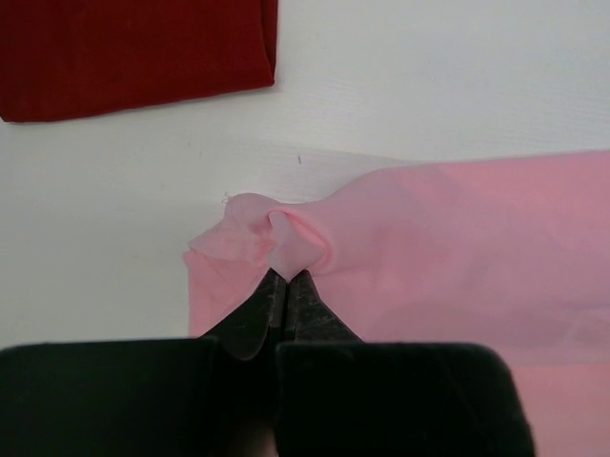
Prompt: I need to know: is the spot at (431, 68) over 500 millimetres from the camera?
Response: nope

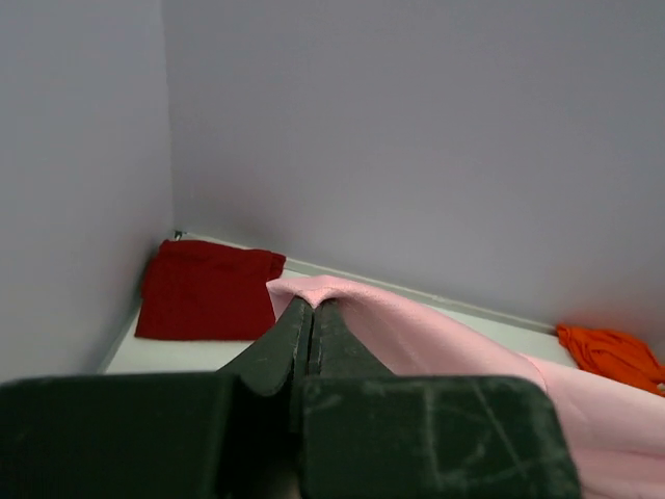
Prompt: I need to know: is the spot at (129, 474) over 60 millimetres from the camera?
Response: nope

